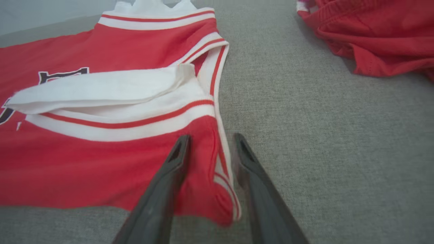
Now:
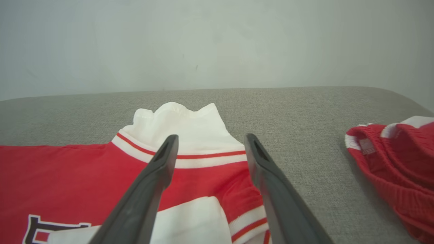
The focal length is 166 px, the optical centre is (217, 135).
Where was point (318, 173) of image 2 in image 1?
[270, 29]
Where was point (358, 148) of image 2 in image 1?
[306, 10]
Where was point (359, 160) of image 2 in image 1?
[303, 15]
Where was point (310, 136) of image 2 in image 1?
[271, 12]
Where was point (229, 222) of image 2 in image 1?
[192, 48]
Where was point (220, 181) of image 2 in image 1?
[187, 32]
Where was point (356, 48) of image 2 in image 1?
out of view
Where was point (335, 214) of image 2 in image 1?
[276, 46]
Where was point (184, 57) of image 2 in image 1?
out of view
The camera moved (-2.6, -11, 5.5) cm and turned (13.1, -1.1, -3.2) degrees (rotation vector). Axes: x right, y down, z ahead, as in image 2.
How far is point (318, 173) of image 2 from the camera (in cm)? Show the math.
In image 1: (270, 29)
Lens distortion: small
Without the rotation = (270, 29) rotated by (-13.1, 1.1, 3.2) degrees = (272, 79)
Shift in y = 79 - 173 = -94 px
Pixels from centre = 79 - 135 = -56 px
Depth = (focal length * move down - pixels from centre * move ahead) / shift = (166 * (-11) - (-56) * 5.5) / (-94) = (-1826 - (-308)) / (-94) = -1518 / (-94) = 16.1 cm
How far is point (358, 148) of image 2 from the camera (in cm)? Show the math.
In image 1: (306, 10)
Lens distortion: small
Without the rotation = (306, 10) rotated by (-13.1, 1.1, 3.2) degrees = (304, 65)
Shift in y = 65 - 148 = -83 px
Pixels from centre = 65 - 135 = -70 px
Depth = (focal length * move down - pixels from centre * move ahead) / shift = (166 * (-11) - (-70) * 5.5) / (-83) = (-1826 - (-385)) / (-83) = -1441 / (-83) = 17.4 cm
